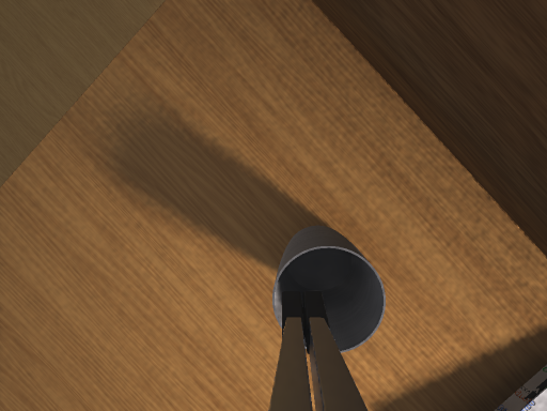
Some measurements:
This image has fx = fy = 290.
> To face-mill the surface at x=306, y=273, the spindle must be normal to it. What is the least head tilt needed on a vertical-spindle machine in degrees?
0°.
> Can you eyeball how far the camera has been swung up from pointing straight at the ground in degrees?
8°.
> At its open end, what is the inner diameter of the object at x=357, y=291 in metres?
0.066 meters.
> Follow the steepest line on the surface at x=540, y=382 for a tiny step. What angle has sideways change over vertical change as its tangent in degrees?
0°.
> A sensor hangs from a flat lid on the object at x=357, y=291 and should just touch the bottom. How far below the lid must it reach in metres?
0.089 meters.
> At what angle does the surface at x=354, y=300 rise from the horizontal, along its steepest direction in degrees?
88°.
